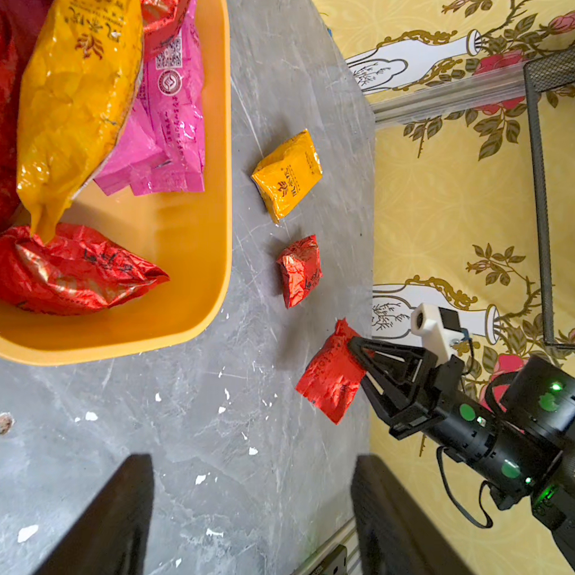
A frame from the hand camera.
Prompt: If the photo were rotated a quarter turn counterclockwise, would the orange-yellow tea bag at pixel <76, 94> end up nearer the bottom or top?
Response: bottom

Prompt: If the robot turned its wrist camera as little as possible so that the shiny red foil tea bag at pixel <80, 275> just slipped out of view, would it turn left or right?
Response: right

